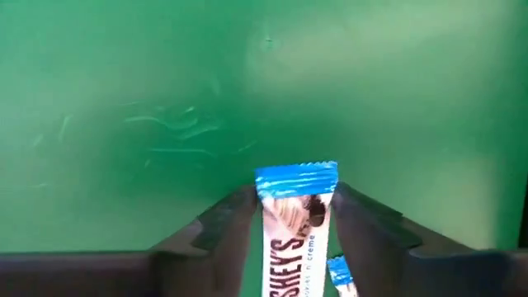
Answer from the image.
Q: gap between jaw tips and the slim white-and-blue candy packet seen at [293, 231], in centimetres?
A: approx. 1.8 centimeters
